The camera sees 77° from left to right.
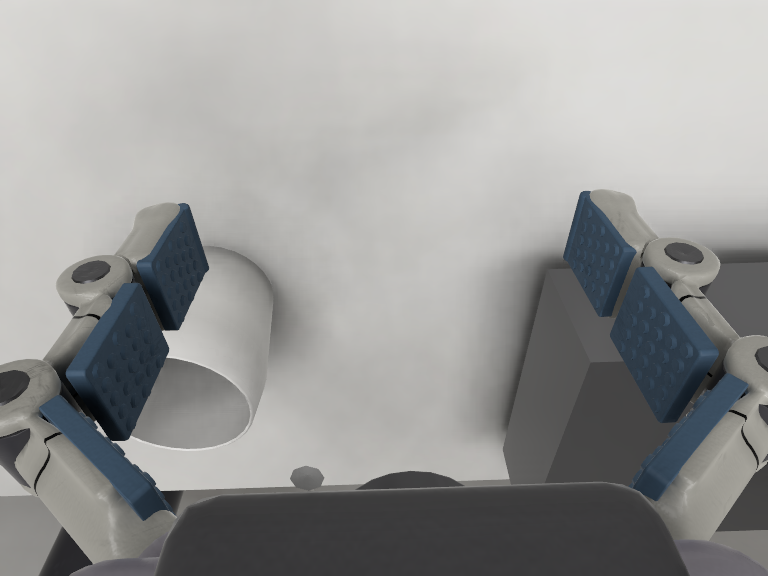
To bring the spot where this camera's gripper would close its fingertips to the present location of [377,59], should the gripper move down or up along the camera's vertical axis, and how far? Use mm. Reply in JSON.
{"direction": "up", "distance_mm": 71}

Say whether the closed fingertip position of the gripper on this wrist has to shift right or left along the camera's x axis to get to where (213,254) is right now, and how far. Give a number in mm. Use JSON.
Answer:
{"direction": "left", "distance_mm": 84}

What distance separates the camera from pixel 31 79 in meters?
0.188

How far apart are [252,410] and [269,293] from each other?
0.067 metres

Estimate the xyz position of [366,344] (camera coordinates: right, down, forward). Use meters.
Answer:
(-0.010, 0.034, 0.288)

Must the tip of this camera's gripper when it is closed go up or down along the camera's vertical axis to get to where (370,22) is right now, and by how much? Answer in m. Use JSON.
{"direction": "up", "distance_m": 0.081}

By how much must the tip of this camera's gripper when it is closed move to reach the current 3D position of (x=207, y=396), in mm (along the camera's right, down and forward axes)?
(-91, 72, 107)

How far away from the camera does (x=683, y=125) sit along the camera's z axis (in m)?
0.206

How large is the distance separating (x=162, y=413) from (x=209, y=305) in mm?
68

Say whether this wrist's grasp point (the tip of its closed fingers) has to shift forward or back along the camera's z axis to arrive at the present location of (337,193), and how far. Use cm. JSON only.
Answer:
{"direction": "forward", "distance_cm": 8.4}

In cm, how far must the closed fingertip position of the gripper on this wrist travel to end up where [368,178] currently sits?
8.6

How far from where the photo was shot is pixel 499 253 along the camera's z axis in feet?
0.811

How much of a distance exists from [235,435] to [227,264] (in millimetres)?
80

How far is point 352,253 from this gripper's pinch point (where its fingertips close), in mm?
107

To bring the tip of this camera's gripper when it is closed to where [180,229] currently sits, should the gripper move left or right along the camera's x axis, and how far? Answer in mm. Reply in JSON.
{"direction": "left", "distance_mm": 54}

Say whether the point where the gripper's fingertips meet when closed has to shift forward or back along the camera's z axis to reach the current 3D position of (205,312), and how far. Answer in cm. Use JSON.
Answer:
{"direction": "forward", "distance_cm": 6.1}

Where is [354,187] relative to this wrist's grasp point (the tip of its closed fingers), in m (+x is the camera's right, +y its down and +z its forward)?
(-0.014, -0.029, 0.082)

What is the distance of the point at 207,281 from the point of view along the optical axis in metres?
0.216

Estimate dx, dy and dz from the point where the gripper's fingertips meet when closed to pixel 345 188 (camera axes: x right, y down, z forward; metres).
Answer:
(-0.018, -0.029, 0.082)

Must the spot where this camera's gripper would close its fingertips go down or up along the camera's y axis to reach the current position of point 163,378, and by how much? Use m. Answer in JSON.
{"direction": "down", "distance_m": 0.063}
